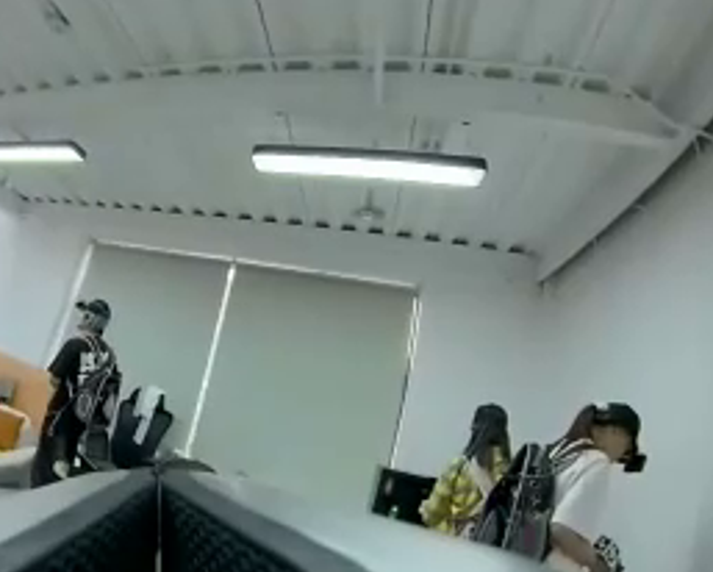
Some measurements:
What's the range from the camera to the surface at (503, 309)?
About 3.56 metres.
So how far is the surface at (59, 134) from the surface at (192, 309)?
About 1.90 metres.
Estimate the distance between the camera and the surface at (531, 254).
About 3.61 metres.
Quick check: how far is the surface at (450, 162) from the surface at (531, 254)?
About 1.91 metres.
